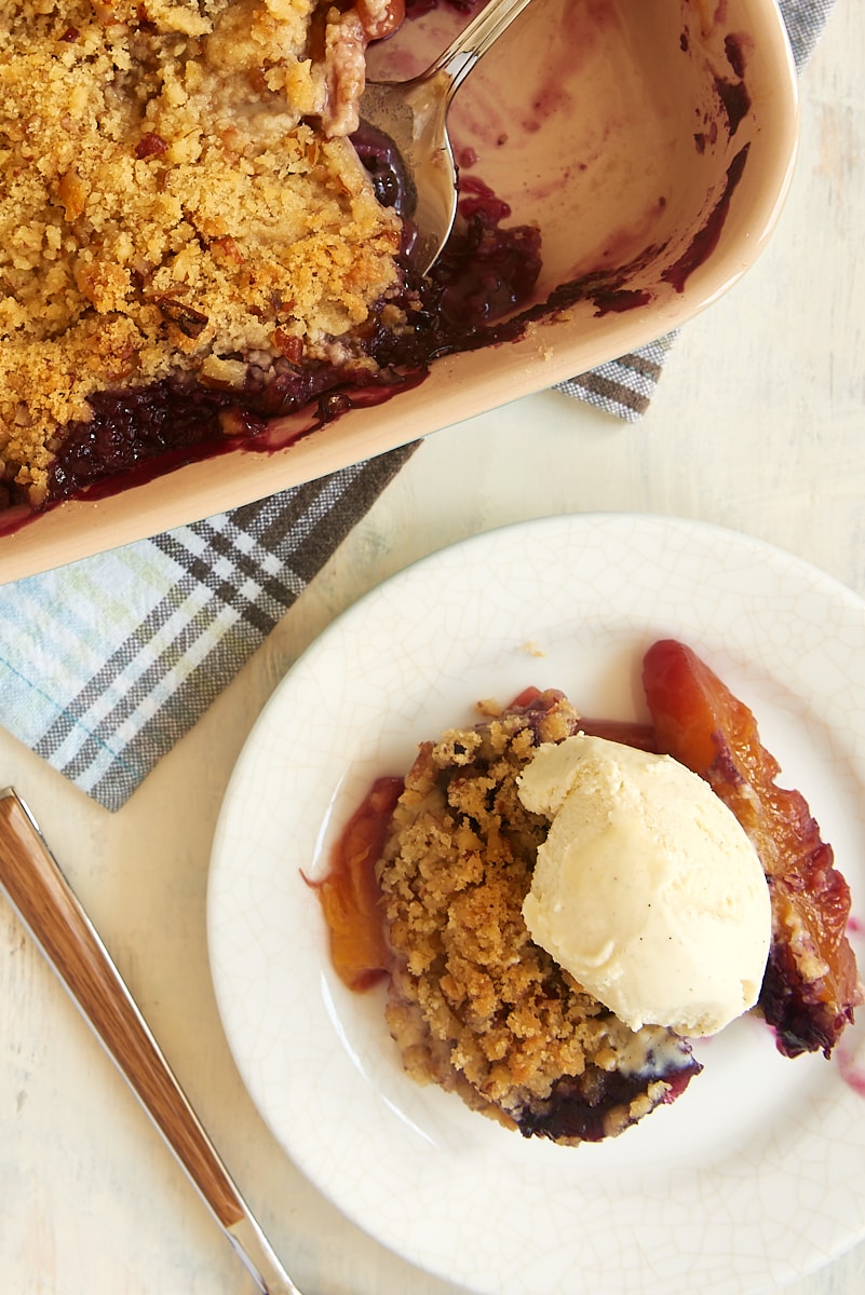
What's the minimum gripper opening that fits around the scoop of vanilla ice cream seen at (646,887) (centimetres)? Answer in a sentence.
From the image, the width of the scoop of vanilla ice cream seen at (646,887) is estimated at 4.5 centimetres.
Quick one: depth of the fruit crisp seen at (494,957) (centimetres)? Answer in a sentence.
The distance from the camera to the fruit crisp seen at (494,957) is 27.2 centimetres.
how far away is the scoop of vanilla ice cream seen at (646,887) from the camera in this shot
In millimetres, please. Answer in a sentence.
The range from the camera to the scoop of vanilla ice cream seen at (646,887) is 264 millimetres.
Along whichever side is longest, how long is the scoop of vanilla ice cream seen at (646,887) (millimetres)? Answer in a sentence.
The longest measurement of the scoop of vanilla ice cream seen at (646,887) is around 63 millimetres.
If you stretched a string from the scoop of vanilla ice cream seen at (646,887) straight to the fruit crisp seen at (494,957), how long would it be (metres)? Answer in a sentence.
Measured in 3D, the distance from the scoop of vanilla ice cream seen at (646,887) to the fruit crisp seen at (494,957) is 0.034 metres.
